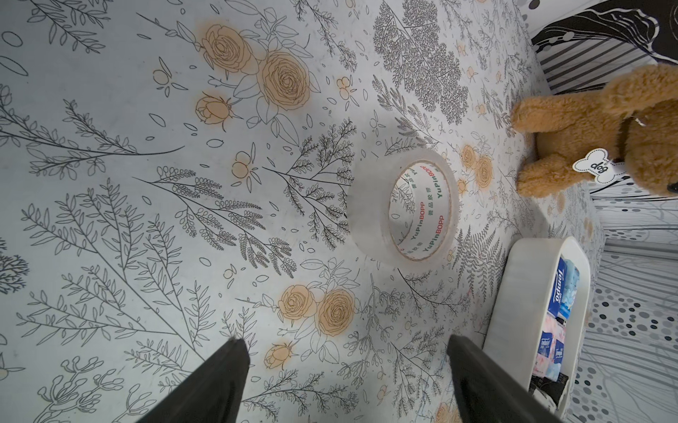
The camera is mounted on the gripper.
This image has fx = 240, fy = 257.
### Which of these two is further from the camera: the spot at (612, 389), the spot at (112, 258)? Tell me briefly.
the spot at (612, 389)

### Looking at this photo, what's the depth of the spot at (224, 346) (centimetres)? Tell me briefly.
Maybe 8.5 cm.

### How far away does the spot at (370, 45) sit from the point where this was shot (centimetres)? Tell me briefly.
Roughly 21.7 cm from the viewpoint.

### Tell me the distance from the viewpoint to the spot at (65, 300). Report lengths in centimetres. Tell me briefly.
12.4 cm, roughly.

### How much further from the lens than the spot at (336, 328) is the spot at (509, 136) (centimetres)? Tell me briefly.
Estimated 14.5 cm.

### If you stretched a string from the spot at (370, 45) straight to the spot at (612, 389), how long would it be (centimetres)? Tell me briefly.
92.8 cm

